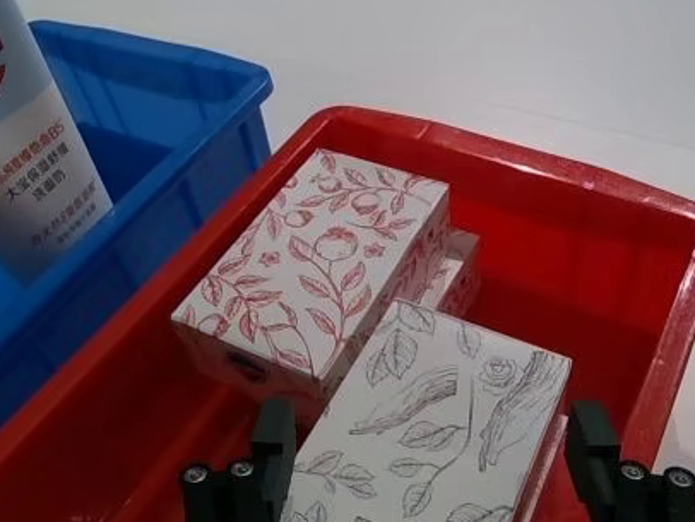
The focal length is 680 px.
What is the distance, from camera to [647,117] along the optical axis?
44.6 cm

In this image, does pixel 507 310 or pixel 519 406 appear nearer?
pixel 519 406

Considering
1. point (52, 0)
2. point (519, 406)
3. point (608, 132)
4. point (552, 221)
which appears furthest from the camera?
point (52, 0)

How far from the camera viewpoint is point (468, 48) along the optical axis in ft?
1.709

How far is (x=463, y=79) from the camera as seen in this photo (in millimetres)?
499

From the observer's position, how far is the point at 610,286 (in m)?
0.308

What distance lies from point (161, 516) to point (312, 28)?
41.3cm

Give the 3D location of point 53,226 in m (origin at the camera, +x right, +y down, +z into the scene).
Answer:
(-0.133, -0.016, 0.315)

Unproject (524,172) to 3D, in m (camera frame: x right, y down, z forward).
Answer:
(0.079, -0.040, 0.296)

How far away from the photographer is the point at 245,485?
15.2 cm

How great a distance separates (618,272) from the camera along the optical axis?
0.300m

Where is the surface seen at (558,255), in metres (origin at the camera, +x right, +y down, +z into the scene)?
(0.101, -0.003, 0.314)

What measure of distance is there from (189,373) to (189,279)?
0.148 ft

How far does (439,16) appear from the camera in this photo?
0.555m

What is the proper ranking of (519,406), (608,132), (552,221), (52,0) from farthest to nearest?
1. (52,0)
2. (608,132)
3. (552,221)
4. (519,406)

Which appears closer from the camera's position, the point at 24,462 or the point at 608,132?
the point at 24,462

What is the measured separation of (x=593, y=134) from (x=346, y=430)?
1.018 feet

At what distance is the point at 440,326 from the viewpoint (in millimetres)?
243

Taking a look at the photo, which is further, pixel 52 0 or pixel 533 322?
pixel 52 0

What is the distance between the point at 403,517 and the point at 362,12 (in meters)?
0.472

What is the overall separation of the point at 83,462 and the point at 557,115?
0.361m

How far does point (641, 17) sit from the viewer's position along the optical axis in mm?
516

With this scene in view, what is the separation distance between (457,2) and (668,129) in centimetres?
22.1
